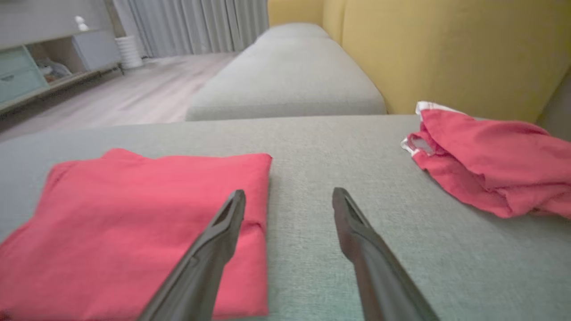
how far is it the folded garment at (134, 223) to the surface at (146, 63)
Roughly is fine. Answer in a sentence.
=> The Euclidean distance from the folded garment at (134, 223) to the surface at (146, 63) measures 148 in.
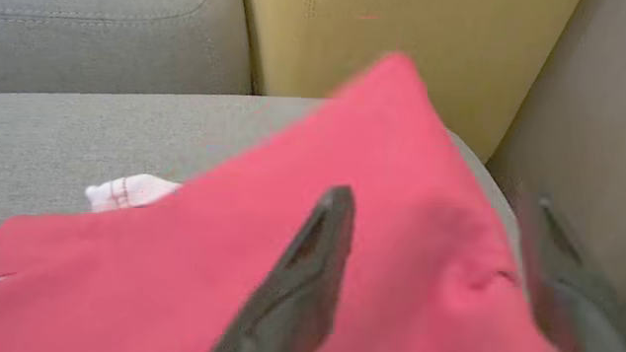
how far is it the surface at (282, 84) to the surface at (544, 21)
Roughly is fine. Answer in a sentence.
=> The Euclidean distance from the surface at (282, 84) to the surface at (544, 21) measures 11 in.
